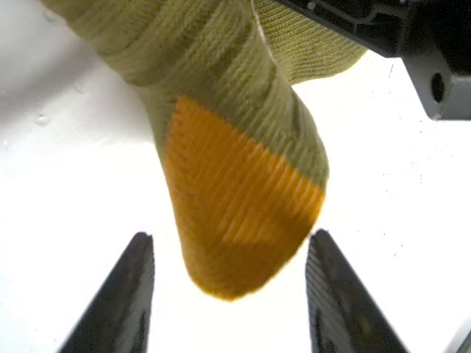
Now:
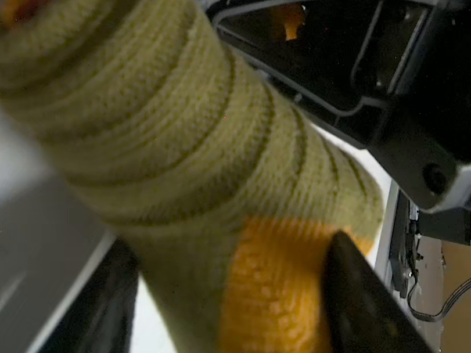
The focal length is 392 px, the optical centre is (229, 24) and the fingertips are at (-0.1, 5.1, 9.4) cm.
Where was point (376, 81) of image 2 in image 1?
out of view
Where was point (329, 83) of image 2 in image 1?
out of view
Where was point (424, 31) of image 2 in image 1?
out of view
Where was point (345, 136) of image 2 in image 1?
[367, 43]
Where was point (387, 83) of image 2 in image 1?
out of view
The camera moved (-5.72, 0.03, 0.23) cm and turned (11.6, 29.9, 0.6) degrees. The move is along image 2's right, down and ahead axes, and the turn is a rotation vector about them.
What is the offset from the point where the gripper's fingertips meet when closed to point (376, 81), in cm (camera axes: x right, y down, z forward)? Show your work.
Same point in image 1: out of view, so can't triangulate
Depth: about 12.1 cm
Right of the camera: about 4.5 cm
Down from the camera: about 1.6 cm
Offset = (right, down, depth) - fingertips = (4.5, 1.6, 12.1) - (-0.1, 5.1, 9.4) = (4.6, -3.5, 2.7) cm
Between the fingers? no
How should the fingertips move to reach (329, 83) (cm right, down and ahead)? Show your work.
Same point in image 1: out of view, so can't triangulate
Depth: about 12.6 cm
Right of the camera = (x - centre x) * depth / focal length = (329 - 229) * 12.6 / 392 = 3.2 cm
Down from the camera = (y - centre y) * depth / focal length = (83 - 24) * 12.6 / 392 = 1.9 cm
Offset = (right, down, depth) - fingertips = (3.2, 1.9, 12.6) - (-0.1, 5.1, 9.4) = (3.3, -3.2, 3.2) cm
Between the fingers? no
